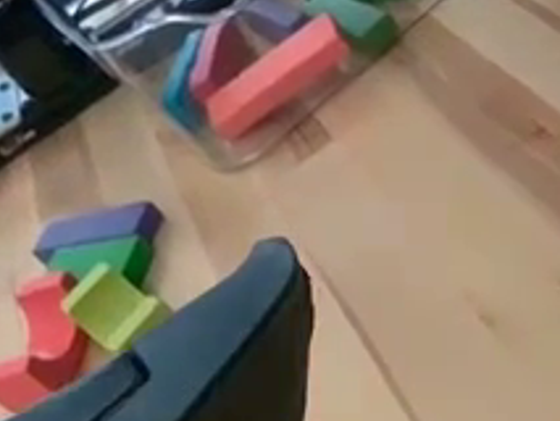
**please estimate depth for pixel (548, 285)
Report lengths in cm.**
32.1 cm

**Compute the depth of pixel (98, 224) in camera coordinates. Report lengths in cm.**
48.4 cm

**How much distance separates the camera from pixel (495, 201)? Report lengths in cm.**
36.6 cm

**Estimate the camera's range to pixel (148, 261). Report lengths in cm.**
46.5 cm

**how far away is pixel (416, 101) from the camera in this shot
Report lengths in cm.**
44.2 cm

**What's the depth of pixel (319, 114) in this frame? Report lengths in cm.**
47.9 cm

